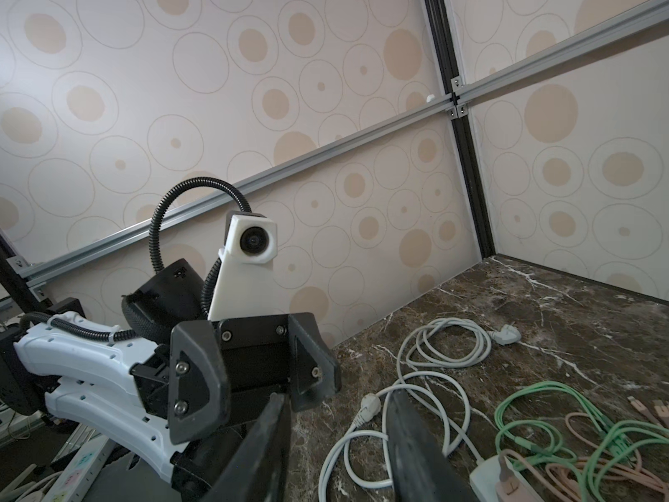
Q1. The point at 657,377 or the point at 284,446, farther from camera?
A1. the point at 657,377

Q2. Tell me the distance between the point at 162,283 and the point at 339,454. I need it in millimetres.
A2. 379 millimetres

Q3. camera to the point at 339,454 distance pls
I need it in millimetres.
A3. 456 millimetres

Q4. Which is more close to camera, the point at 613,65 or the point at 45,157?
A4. the point at 613,65

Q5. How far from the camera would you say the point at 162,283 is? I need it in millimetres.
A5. 260 millimetres

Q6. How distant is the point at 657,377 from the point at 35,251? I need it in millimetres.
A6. 1052 millimetres

